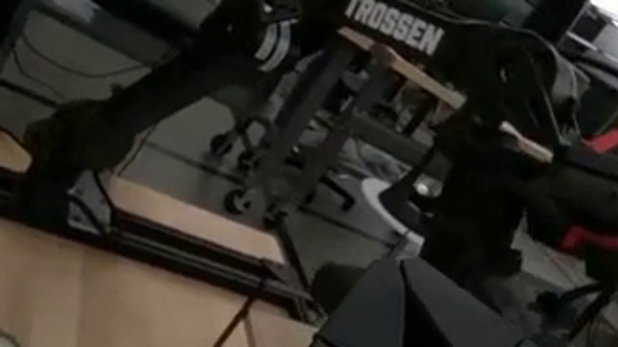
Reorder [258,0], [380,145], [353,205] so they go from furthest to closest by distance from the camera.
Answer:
[353,205]
[380,145]
[258,0]

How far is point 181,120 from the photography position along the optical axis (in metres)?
3.41

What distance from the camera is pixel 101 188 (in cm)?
80.2

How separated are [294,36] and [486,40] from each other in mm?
210

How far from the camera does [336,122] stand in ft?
9.53

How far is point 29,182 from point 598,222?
0.62 metres

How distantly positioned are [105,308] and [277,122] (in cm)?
231.7

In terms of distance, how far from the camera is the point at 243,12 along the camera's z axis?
20.83 inches

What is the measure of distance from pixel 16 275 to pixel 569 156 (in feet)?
1.84

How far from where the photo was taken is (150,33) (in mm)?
1082

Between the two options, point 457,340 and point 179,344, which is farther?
point 179,344

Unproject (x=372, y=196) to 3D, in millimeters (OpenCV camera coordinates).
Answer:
(216, 77, 2058)

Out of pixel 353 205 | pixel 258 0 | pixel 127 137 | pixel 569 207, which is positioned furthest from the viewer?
pixel 353 205

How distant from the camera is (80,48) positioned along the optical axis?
126.50 inches

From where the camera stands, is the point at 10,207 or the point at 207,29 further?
the point at 10,207

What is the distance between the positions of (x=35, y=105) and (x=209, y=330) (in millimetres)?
2036

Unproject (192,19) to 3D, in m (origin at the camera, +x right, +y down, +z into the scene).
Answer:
(-0.206, -0.273, 1.110)

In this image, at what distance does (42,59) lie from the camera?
286.1 cm

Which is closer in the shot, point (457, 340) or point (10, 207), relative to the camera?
point (457, 340)

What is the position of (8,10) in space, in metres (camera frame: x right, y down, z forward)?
(-0.495, -0.269, 1.041)

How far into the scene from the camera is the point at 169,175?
2.82 meters

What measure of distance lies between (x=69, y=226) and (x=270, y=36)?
0.38 m

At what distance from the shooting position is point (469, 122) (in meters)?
0.41
